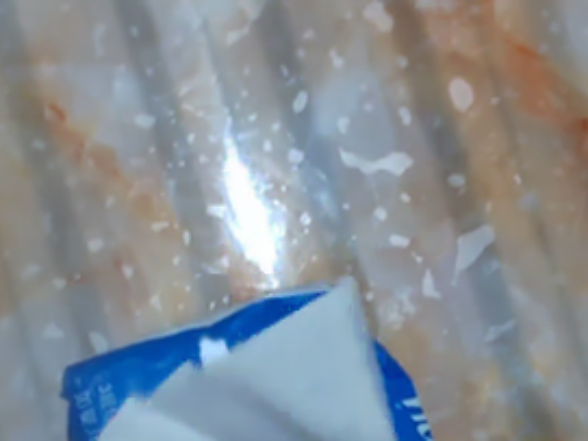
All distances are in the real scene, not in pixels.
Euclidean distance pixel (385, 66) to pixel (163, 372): 13.9 centimeters
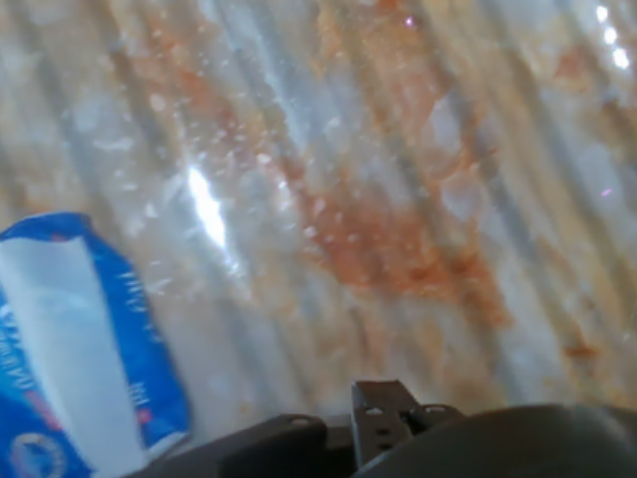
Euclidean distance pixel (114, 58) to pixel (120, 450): 23.2 centimeters
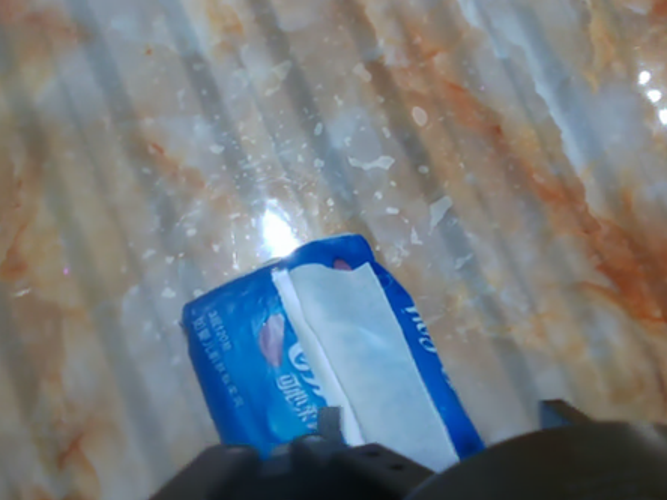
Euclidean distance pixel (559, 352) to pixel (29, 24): 32.6 centimeters
